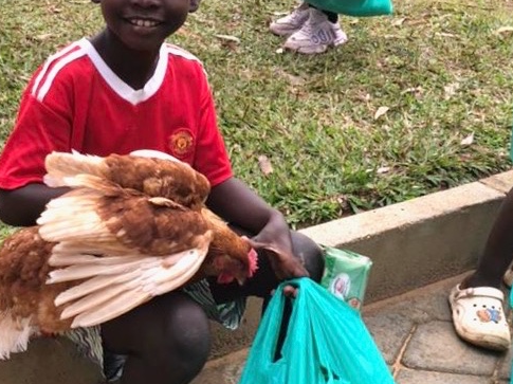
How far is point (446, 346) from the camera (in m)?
3.051
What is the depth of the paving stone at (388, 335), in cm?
317.6
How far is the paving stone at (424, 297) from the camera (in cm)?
332.4
